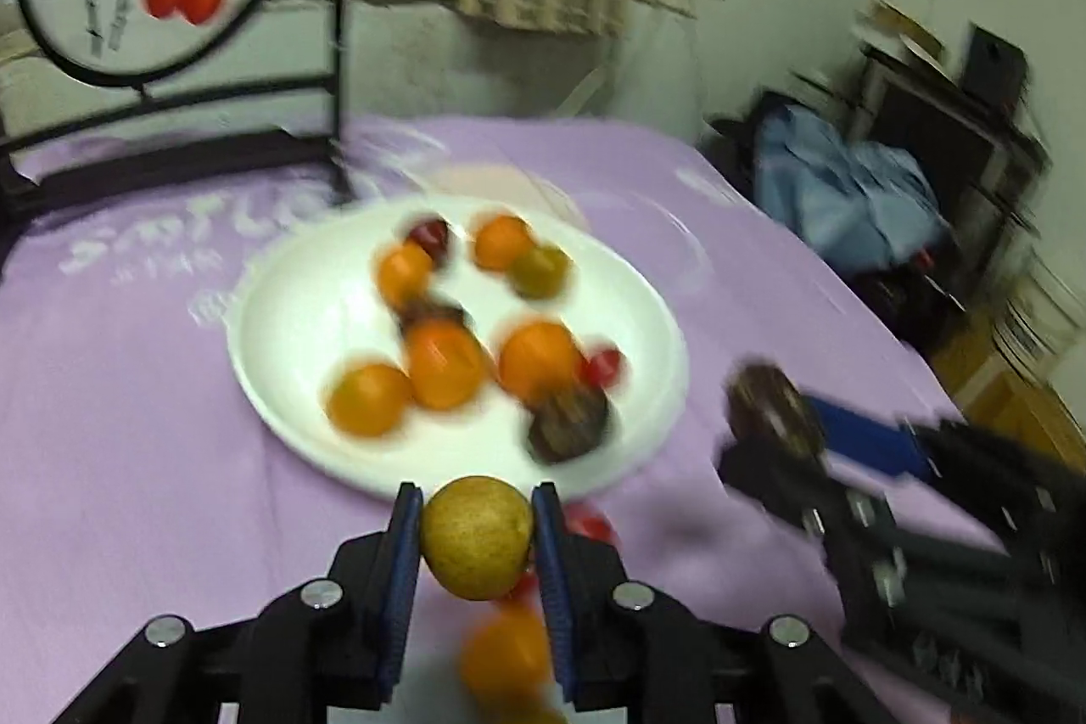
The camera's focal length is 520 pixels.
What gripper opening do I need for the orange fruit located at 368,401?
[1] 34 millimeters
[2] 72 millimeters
[1]
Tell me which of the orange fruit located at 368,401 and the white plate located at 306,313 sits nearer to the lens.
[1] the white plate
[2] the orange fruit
[2]
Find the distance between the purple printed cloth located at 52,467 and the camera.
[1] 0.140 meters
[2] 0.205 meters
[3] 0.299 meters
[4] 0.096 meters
[2]
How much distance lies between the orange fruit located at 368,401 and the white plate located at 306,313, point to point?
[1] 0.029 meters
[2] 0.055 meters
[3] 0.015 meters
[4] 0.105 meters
[4]
